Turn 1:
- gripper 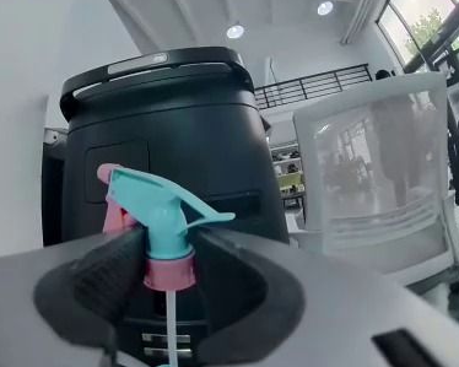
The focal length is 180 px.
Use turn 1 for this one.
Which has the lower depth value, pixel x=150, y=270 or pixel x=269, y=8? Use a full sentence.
Of the two, pixel x=150, y=270 and pixel x=269, y=8, the one nearest the camera is pixel x=150, y=270.

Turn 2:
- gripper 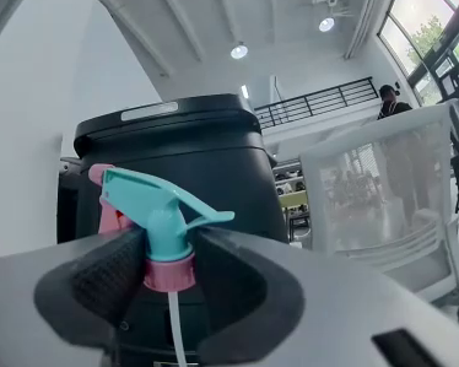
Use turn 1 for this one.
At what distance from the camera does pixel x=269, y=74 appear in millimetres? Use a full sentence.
The distance between the lens and pixel x=269, y=74 is 5674 millimeters.

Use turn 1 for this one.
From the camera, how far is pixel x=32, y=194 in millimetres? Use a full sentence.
The distance between the lens and pixel x=32, y=194 is 246 millimeters.

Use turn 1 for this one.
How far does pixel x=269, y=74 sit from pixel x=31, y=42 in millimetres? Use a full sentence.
distance from pixel x=31, y=42 to pixel x=269, y=74 is roughly 6656 millimeters

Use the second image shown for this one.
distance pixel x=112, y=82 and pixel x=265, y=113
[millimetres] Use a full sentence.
Pixel x=265, y=113 lies at a distance from pixel x=112, y=82 of about 5071 millimeters.

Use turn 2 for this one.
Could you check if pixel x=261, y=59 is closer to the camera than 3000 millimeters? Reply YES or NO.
NO

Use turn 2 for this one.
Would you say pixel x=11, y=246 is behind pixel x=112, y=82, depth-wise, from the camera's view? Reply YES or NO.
NO

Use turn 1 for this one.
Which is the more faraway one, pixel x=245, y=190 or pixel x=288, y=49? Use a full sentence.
Measured from the camera, the farther of pixel x=245, y=190 and pixel x=288, y=49 is pixel x=288, y=49.

